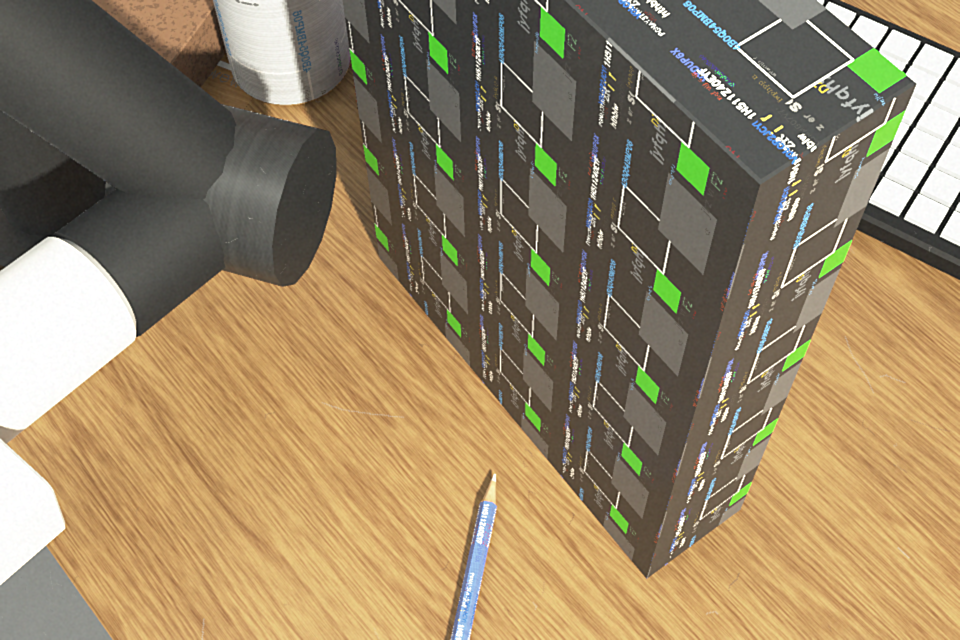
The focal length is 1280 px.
### Is the spot at pixel (451, 109) located more distant from the camera compared to the box located at (625, 221)?
A: Yes B: No
A

### Is the spot at pixel (419, 174) located more distant from the camera compared to the spot at pixel (507, 60)?
A: Yes B: No
A

### Is the spot at pixel (751, 195) located more distant from the camera compared to the spot at pixel (860, 429)?
A: Yes B: No
B

### Is the spot at pixel (308, 62) located more distant from the camera compared to the spot at pixel (595, 393)?
A: Yes B: No
A

### How far is it from the box located at (625, 221) over to the spot at pixel (419, 174)?
A: 0.156 meters B: 0.238 meters C: 0.365 meters D: 0.102 meters
A

